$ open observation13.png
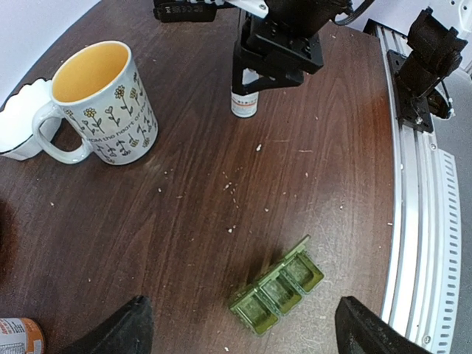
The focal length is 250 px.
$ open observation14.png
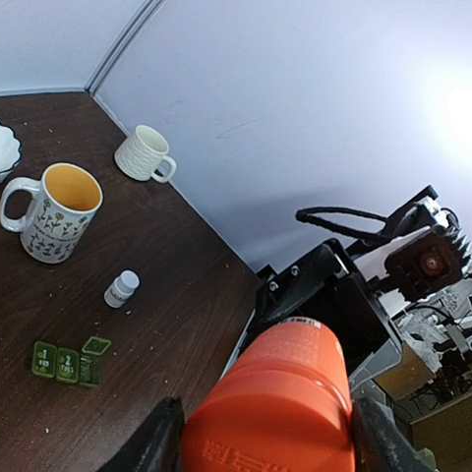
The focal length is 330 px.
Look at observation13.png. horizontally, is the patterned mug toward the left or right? Left
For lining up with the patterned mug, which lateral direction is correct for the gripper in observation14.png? Left
